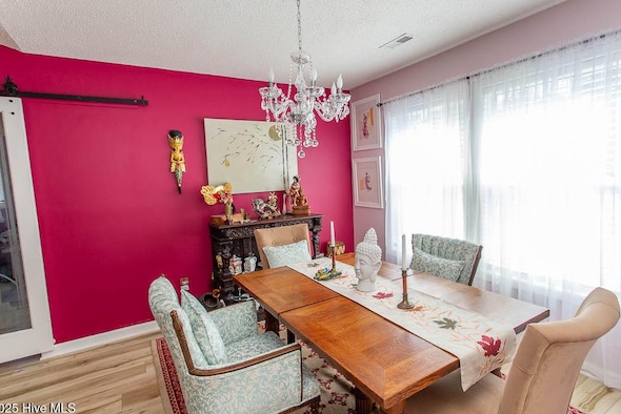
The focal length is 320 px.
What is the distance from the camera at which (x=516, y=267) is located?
2.49 m

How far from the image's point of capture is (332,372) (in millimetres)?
2374

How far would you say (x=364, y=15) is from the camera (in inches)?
85.9

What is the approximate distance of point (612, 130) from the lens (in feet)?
6.41

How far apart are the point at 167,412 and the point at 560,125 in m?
3.22

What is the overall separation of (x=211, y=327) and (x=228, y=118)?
8.09 feet

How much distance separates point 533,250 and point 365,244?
1460 millimetres

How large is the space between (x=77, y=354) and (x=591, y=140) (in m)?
4.27

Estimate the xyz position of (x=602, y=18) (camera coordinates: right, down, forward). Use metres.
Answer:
(1.83, -1.18, 1.96)

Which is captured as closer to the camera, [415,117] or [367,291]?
[367,291]

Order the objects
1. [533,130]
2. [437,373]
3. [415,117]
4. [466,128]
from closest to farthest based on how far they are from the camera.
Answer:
[437,373] → [533,130] → [466,128] → [415,117]

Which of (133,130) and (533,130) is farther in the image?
(133,130)

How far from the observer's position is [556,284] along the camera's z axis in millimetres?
2262

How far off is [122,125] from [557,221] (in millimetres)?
3639

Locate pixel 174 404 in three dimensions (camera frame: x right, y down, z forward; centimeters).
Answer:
(-89, 129, 212)

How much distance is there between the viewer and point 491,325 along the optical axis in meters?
1.40

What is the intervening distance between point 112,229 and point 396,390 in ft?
9.44

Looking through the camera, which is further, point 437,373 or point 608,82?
point 608,82

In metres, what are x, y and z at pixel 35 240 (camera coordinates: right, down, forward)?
(-2.25, 0.27, 2.66)

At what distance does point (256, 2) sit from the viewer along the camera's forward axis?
1.98 metres

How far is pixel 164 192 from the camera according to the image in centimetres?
317

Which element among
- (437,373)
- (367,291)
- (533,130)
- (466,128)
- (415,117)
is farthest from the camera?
(415,117)

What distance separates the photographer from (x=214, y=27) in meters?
2.28
